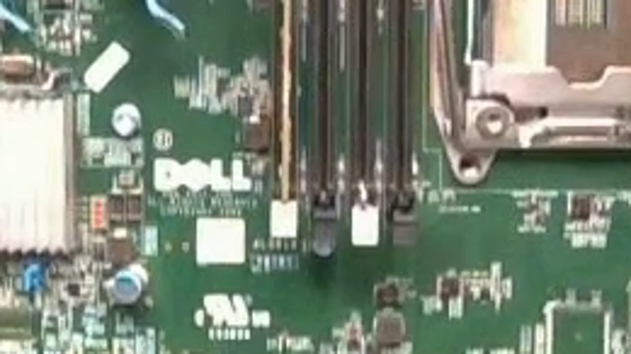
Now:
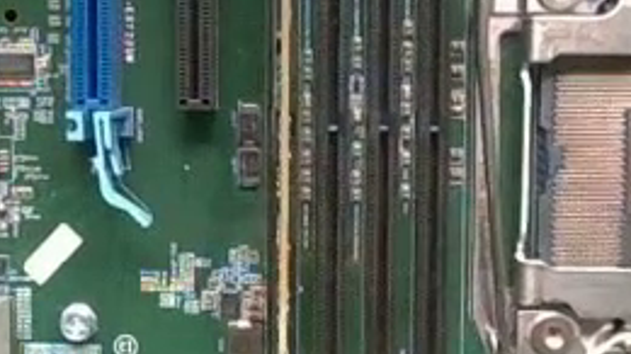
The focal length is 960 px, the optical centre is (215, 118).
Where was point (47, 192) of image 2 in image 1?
[102, 19]
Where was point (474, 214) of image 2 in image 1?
[432, 30]
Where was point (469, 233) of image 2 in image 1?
[429, 45]
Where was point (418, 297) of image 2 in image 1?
[390, 94]
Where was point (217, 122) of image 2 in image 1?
out of view
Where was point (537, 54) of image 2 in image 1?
out of view
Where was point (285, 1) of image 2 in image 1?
out of view
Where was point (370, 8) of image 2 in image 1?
out of view
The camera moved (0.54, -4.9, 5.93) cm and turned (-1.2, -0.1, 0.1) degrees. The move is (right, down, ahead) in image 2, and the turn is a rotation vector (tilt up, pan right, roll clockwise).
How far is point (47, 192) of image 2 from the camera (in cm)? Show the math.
In image 1: (102, 19)
Lens distortion: small
With the camera's turn undone = (102, 19) rotated by (1.2, 0.1, -0.1) degrees = (103, -1)
Shift in y = -1 - 192 = -193 px
Pixels from centre = -1 - 118 = -119 px
Depth = (focal length × move down - pixels from centre × move ahead) / shift = (960 × (-4.9) - (-119) × 5.93) / (-193) = (-4704 - (-705.67)) / (-193) = -3998.33 / (-193) = 20.7 cm
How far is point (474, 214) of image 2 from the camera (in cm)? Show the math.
In image 1: (432, 30)
Lens distortion: small
With the camera's turn undone = (432, 30) rotated by (1.2, 0.1, -0.1) degrees = (434, 9)
Shift in y = 9 - 214 = -205 px
Pixels from centre = 9 - 118 = -109 px
Depth = (focal length × move down - pixels from centre × move ahead) / shift = (960 × (-4.9) - (-109) × 5.93) / (-205) = (-4704 - (-646.37)) / (-205) = -4057.63 / (-205) = 19.8 cm
